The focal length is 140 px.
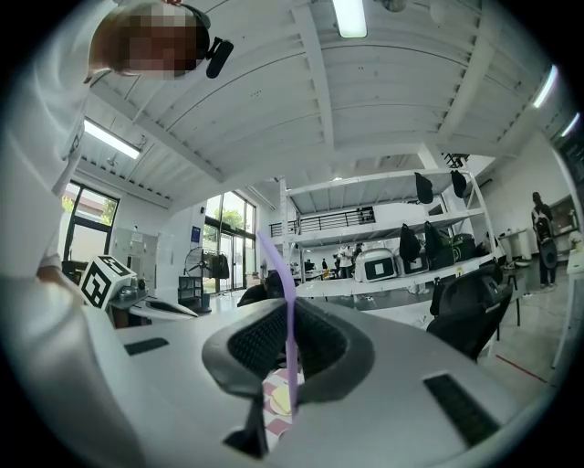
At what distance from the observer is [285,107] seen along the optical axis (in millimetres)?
1211

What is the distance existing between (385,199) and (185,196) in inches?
143.29

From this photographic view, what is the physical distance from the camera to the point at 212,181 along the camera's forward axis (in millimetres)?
2251

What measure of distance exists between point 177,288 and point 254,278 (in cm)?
341.5

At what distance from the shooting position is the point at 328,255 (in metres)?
6.611

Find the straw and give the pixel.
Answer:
(288,314)

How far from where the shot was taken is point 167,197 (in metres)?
2.581

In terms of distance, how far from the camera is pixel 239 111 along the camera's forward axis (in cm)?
118.8

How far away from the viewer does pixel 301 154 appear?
6.009 ft

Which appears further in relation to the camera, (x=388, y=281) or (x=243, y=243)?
(x=243, y=243)

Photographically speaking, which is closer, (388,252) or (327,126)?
(388,252)

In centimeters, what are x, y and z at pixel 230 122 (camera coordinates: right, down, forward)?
(-73.6, -130.9, 130.4)

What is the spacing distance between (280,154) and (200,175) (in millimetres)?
1500

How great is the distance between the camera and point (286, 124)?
1.441 metres

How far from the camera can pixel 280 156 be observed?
6.331 ft

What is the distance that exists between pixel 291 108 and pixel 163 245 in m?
3.484

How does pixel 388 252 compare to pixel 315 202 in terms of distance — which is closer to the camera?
pixel 388 252

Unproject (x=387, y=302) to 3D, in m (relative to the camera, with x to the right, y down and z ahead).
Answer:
(1.892, 1.377, 2.258)
